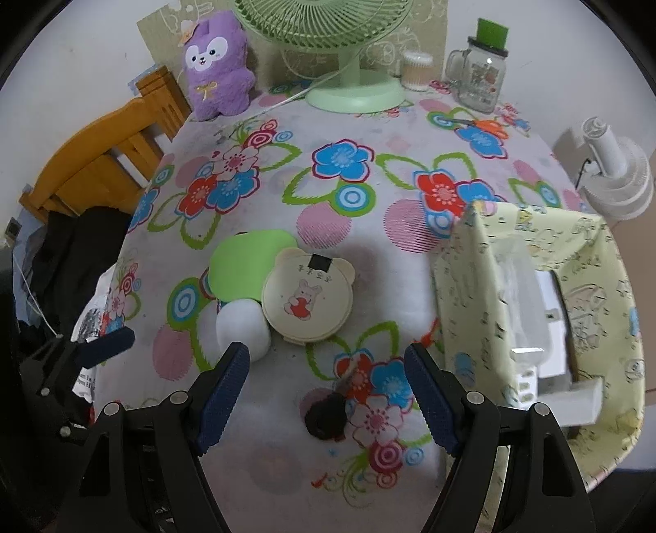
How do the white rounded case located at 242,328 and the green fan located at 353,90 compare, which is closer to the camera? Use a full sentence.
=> Depth-wise, of the white rounded case located at 242,328 and the green fan located at 353,90, the nearer is the white rounded case.
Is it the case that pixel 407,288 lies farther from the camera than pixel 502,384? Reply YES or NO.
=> YES.
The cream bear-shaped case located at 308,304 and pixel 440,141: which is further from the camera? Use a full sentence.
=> Of the cream bear-shaped case located at 308,304 and pixel 440,141, the more distant from the viewpoint is pixel 440,141.
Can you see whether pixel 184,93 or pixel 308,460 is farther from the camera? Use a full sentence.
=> As for pixel 184,93 and pixel 308,460, the farther away is pixel 184,93.
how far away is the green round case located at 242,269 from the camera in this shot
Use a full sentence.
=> The estimated depth of the green round case located at 242,269 from the camera is 22.9 cm.
